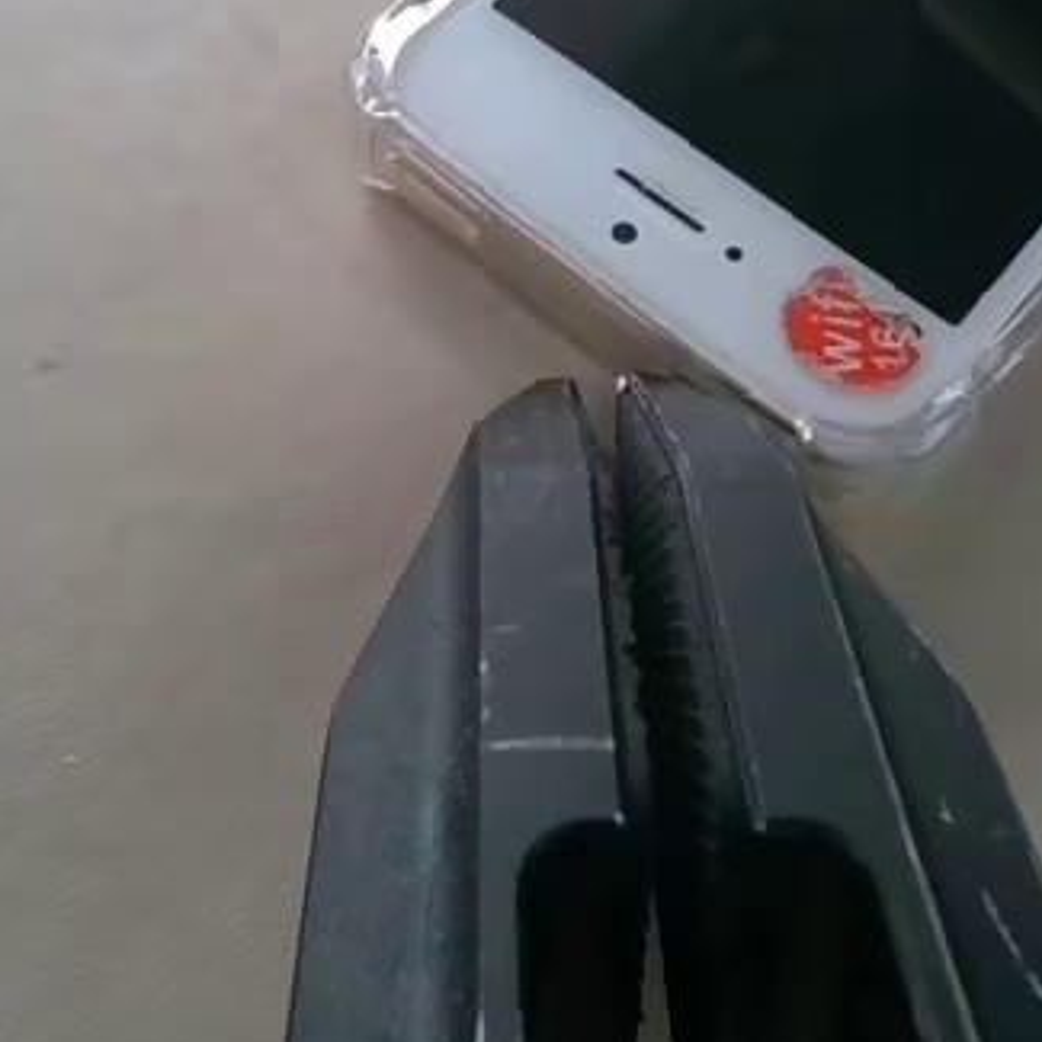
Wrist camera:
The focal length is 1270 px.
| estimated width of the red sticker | 0.4 in |
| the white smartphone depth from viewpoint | 4.4 in |
